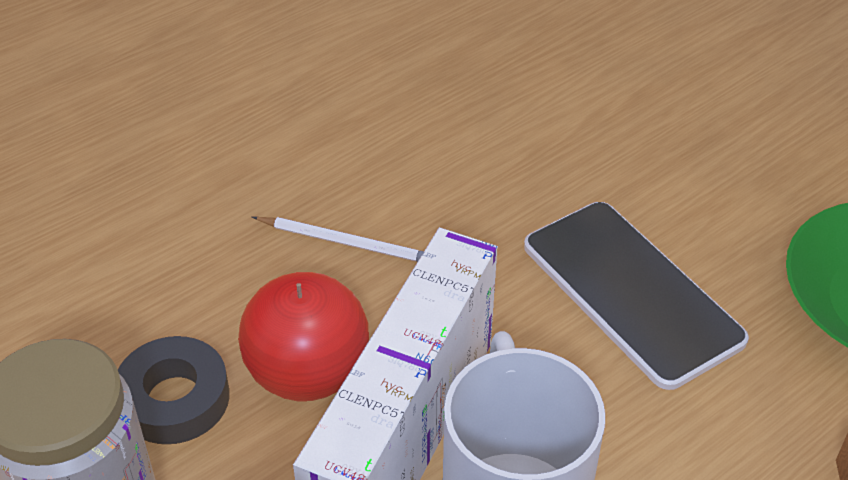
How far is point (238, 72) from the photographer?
0.958 m

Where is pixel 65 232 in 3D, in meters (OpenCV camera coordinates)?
(-0.246, -0.005, 0.836)

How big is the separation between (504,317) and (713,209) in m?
0.180

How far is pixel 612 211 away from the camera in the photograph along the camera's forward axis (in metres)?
0.840

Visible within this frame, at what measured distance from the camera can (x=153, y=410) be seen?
71.0cm

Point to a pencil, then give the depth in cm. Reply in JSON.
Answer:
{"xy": [342, 238], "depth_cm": 82.3}

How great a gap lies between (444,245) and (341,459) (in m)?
0.155

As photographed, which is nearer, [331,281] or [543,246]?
[331,281]

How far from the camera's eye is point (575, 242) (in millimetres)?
819

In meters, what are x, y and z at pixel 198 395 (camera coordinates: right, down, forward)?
(-0.133, 0.091, 0.717)

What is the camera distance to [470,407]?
65.8 cm

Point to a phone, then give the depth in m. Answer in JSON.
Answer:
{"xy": [636, 295], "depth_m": 0.787}

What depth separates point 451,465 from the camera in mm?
619

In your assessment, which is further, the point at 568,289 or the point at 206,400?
the point at 568,289

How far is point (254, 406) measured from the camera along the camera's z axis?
0.735 meters

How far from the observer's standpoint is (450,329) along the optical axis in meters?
0.659

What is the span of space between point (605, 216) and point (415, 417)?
0.255 m

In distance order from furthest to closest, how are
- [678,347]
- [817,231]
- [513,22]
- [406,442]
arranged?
1. [513,22]
2. [817,231]
3. [678,347]
4. [406,442]

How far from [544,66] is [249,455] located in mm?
415
